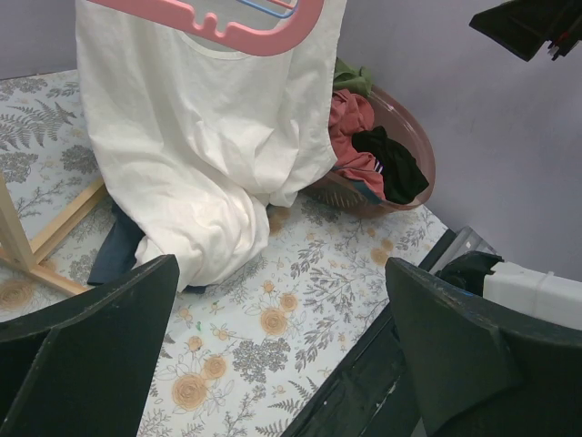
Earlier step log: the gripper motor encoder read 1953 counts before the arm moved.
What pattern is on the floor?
Flowers and leaves
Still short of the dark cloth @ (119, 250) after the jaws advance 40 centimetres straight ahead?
no
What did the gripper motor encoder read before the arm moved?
The gripper motor encoder read 1953 counts.
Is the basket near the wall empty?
No, the basket has clothes or cloths in it.
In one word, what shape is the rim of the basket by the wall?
Round
